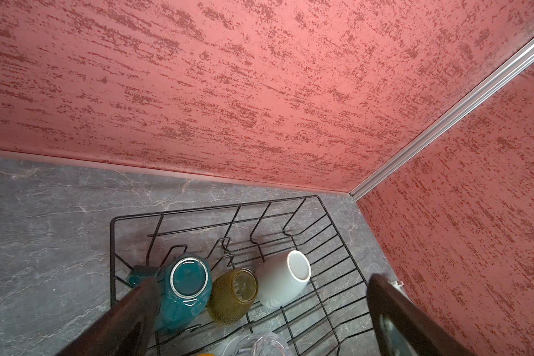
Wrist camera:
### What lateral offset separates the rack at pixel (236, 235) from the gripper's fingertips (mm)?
62 millimetres left

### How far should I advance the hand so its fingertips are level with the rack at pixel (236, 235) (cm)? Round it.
32 centimetres

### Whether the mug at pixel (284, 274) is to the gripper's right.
yes

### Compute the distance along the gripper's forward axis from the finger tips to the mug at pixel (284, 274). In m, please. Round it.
0.19 metres

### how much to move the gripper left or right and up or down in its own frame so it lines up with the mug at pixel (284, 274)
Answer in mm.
38 millimetres right; 233 millimetres down

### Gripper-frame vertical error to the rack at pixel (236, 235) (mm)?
278 millimetres down

